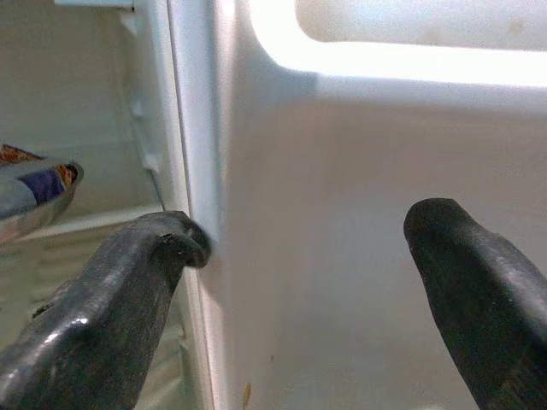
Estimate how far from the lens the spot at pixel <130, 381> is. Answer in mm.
67 millimetres.
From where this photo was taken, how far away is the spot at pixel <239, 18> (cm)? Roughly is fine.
Depth: 7 centimetres.
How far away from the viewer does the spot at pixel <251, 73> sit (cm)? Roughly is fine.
That's 7 centimetres.
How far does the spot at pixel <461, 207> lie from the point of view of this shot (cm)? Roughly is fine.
Somewhere near 9 centimetres.
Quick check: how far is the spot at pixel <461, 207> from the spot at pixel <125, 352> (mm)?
Somewhere around 85 millimetres.
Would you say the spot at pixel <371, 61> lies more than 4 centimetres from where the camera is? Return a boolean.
True
